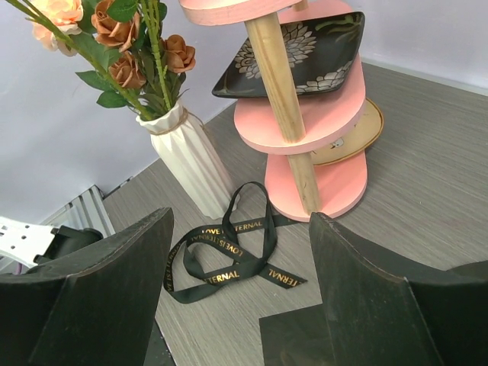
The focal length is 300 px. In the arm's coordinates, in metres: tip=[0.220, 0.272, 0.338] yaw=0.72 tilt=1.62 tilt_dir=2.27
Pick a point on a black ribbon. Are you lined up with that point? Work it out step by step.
Black ribbon: pixel (221, 236)
Going straight down, the gripper lands at: (324, 361)
Error right in the image ~ -0.145 m
Error up in the image ~ 0.204 m
Image right, in the arm's axes = (cos(yaw), sin(yaw)) = (cos(0.72), sin(0.72)) = (0.752, 0.659)
Image up, in the arm's axes = (-sin(yaw), cos(yaw)) = (-0.659, 0.752)
Move = error right * image right + error up * image up = -0.145 * (0.752, 0.659) + 0.204 * (-0.659, 0.752) = (-0.243, 0.058) m
Target = tip + move = (0.220, 0.272) + (-0.243, 0.058) = (-0.023, 0.330) m
Length of the move = sqrt((-0.243)**2 + 0.058**2) = 0.250 m
Lined up (within 0.02 m)? 0.250 >= 0.02, so no
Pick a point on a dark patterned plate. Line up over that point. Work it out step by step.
Dark patterned plate: pixel (322, 45)
Going straight down, the gripper lands at: (324, 361)
Error right in the image ~ 0.091 m
Error up in the image ~ 0.363 m
Image right, in the arm's axes = (cos(yaw), sin(yaw)) = (cos(0.72), sin(0.72)) = (0.752, 0.659)
Image up, in the arm's axes = (-sin(yaw), cos(yaw)) = (-0.659, 0.752)
Move = error right * image right + error up * image up = 0.091 * (0.752, 0.659) + 0.363 * (-0.659, 0.752) = (-0.171, 0.333) m
Target = tip + move = (0.220, 0.272) + (-0.171, 0.333) = (0.049, 0.605) m
Length of the move = sqrt((-0.171)**2 + 0.333**2) = 0.374 m
Lined up before moving (within 0.02 m)? 0.374 >= 0.02, so no
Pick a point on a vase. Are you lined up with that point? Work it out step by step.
Vase: pixel (181, 144)
Going straight down, the gripper lands at: (324, 361)
Error right in the image ~ -0.136 m
Error up in the image ~ 0.248 m
Image right, in the arm's axes = (cos(yaw), sin(yaw)) = (cos(0.72), sin(0.72)) = (0.752, 0.659)
Image up, in the arm's axes = (-sin(yaw), cos(yaw)) = (-0.659, 0.752)
Move = error right * image right + error up * image up = -0.136 * (0.752, 0.659) + 0.248 * (-0.659, 0.752) = (-0.266, 0.097) m
Target = tip + move = (0.220, 0.272) + (-0.266, 0.097) = (-0.046, 0.369) m
Length of the move = sqrt((-0.266)**2 + 0.097**2) = 0.283 m
Lined up (within 0.02 m)? 0.283 >= 0.02, so no
